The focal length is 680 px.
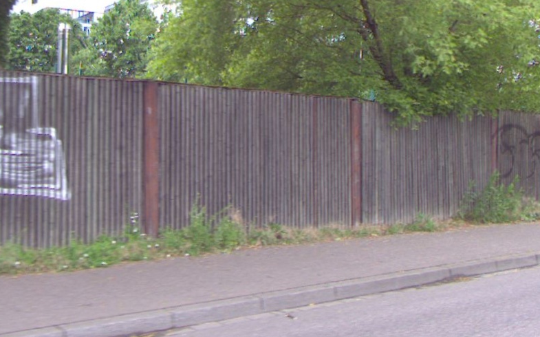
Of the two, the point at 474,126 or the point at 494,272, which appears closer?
the point at 494,272

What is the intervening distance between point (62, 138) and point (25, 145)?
1.54 feet

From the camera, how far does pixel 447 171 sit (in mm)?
12998

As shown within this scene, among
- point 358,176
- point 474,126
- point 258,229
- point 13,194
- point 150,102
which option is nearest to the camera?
point 13,194

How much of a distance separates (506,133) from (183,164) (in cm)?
812

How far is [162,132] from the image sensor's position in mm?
8519

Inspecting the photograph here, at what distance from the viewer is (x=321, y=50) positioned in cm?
1241

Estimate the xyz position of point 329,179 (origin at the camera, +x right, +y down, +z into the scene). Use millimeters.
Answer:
(894, 151, 10865)

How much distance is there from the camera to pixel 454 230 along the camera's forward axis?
11334 mm

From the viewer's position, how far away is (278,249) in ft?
28.0

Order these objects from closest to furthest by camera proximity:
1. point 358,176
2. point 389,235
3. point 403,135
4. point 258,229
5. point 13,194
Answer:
point 13,194 → point 258,229 → point 389,235 → point 358,176 → point 403,135

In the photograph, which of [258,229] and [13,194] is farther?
[258,229]

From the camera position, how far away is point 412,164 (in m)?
12.3

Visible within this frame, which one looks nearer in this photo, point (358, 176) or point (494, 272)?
point (494, 272)

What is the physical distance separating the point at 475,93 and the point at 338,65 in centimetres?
346

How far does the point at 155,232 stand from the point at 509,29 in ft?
18.8

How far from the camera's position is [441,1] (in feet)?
28.4

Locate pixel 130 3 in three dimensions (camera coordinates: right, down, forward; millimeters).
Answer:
(-15952, -18161, 75301)

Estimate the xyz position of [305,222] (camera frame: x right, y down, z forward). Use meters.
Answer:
(0.48, 0.75, 10.19)

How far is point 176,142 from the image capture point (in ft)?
28.4

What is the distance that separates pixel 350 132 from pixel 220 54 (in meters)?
3.27

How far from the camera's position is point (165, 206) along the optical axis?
28.1ft

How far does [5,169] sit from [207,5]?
556 centimetres
